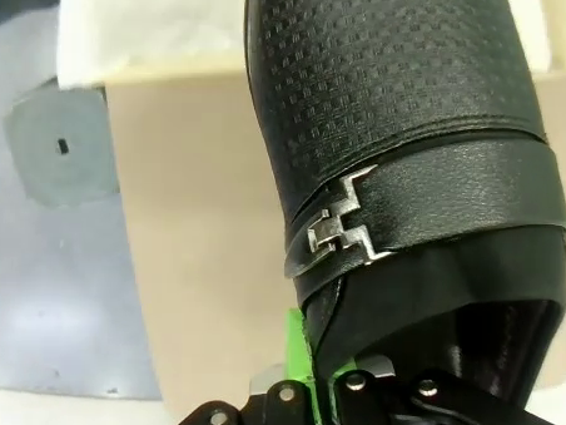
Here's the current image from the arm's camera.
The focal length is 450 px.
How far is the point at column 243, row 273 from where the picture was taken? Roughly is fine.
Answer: 462 mm
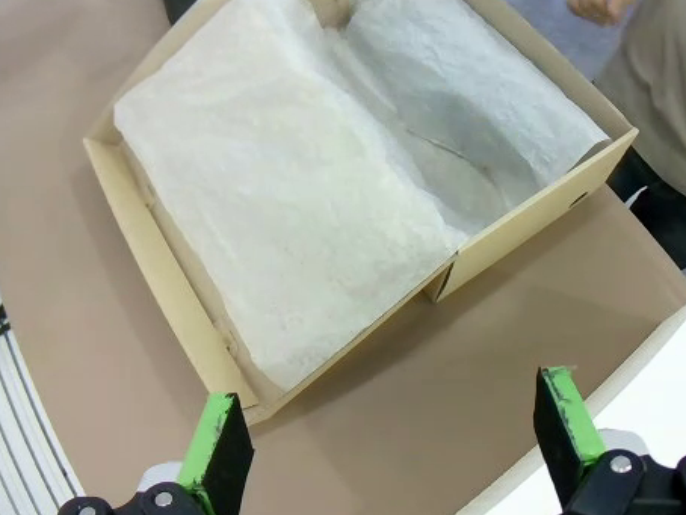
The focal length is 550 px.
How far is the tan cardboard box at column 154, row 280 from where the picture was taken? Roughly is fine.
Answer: 454 mm
